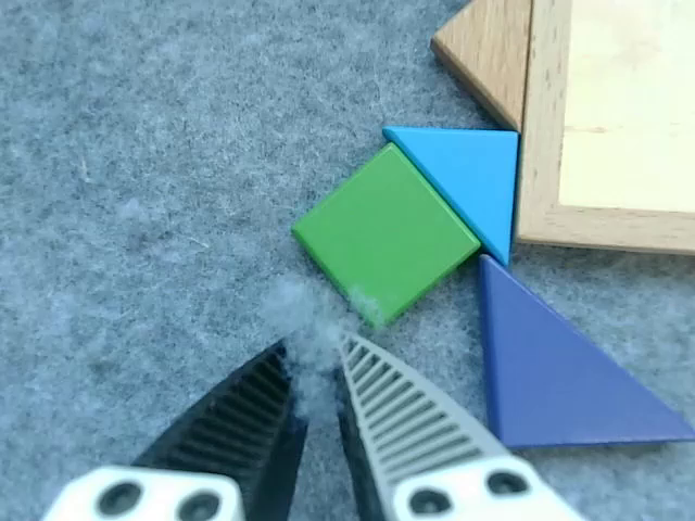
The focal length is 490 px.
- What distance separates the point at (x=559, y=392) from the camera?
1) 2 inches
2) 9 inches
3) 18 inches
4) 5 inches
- 4) 5 inches
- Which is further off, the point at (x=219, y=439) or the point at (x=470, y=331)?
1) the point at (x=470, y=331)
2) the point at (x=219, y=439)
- 1) the point at (x=470, y=331)
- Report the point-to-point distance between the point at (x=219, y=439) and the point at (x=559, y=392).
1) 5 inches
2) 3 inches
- 2) 3 inches
